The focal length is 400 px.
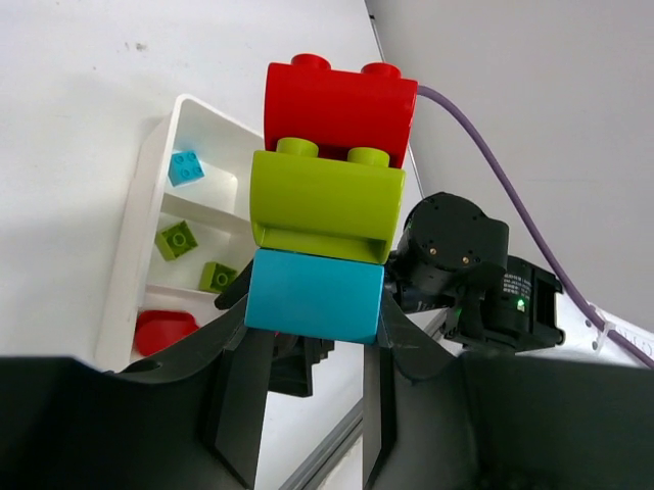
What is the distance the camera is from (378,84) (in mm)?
84

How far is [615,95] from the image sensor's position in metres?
0.67

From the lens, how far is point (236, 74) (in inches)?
20.98

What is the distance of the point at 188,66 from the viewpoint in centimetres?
48.0

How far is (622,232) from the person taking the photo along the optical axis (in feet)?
2.38

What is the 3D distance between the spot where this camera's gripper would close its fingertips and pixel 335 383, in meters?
0.49

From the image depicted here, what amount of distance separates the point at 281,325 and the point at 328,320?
0.01 meters

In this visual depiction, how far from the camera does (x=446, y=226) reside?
26.7 cm

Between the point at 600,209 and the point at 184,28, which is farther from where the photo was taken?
the point at 600,209

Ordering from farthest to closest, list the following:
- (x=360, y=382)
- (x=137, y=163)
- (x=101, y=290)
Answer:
(x=360, y=382) > (x=137, y=163) > (x=101, y=290)

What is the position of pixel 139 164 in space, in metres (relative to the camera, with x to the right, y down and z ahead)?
(-0.194, -0.087, 0.411)

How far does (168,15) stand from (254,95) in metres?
0.14

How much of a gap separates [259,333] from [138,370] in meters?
0.05

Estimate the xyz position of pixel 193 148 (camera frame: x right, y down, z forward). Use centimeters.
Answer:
(-15.0, -11.3, 45.0)

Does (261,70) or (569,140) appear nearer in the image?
(261,70)

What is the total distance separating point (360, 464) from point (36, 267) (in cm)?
51.2

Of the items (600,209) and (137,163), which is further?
(600,209)

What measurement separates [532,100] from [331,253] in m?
0.80

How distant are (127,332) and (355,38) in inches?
26.45

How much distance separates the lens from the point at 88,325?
1.206 feet

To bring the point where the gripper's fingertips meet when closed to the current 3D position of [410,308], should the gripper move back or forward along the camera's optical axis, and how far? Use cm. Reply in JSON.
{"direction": "forward", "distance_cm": 17.8}

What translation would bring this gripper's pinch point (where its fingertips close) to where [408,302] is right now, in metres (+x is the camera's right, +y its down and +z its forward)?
(0.071, 0.027, 0.172)

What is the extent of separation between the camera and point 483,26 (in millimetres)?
749

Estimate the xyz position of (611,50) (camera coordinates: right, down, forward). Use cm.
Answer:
(46.6, -32.5, 65.1)

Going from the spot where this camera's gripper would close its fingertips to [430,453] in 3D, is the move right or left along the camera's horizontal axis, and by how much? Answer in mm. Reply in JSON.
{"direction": "right", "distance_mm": 18}

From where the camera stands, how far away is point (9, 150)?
0.34 m

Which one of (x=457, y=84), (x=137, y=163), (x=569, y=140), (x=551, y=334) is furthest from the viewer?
(x=457, y=84)
